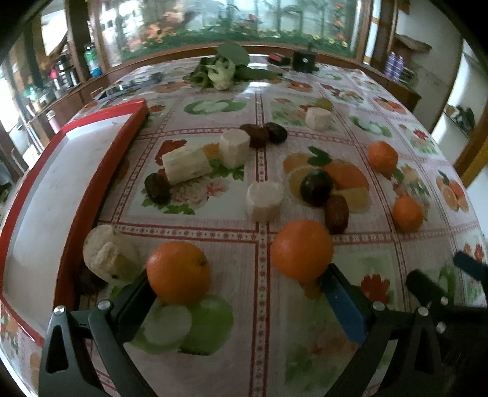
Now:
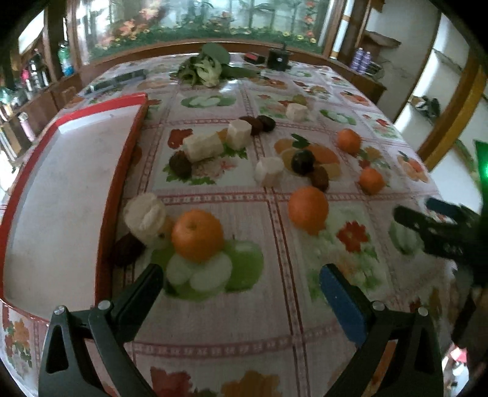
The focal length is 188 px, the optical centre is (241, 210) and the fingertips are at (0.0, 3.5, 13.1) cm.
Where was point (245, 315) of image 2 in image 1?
[195, 383]
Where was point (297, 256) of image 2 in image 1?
[280, 324]
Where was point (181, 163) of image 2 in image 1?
[156, 186]
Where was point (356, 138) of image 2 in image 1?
[391, 154]
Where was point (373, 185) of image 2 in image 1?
[408, 219]
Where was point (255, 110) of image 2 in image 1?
[267, 115]
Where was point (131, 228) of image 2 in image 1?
[86, 262]
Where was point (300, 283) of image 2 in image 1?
[275, 359]
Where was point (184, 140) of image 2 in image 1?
[163, 157]
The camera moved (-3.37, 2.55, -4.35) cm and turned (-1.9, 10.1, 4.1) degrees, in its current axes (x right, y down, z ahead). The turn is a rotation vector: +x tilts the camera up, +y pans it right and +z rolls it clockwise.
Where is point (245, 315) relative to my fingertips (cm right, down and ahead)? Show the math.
In image 1: (195, 383)
Lens distortion: too large to triangulate
Depth ~ 11.4 cm
Right of the camera ~ 0.3 cm
Down from the camera ~ 7.2 cm
From the fingertips = (right, down, depth) - fingertips = (0.3, 7.2, 11.4) - (0.0, 3.5, 13.1) = (0.3, 3.7, -1.7) cm
Between the fingers? no
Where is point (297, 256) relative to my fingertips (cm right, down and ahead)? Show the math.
In image 1: (280, 324)
Lens distortion: too large to triangulate
Depth ~ 14.1 cm
Right of the camera ~ 4.4 cm
Down from the camera ~ 3.7 cm
From the fingertips = (right, down, depth) - fingertips = (4.4, 3.7, 14.1) - (0.0, 3.5, 13.1) = (4.4, 0.2, 1.0) cm
Between the fingers? maybe
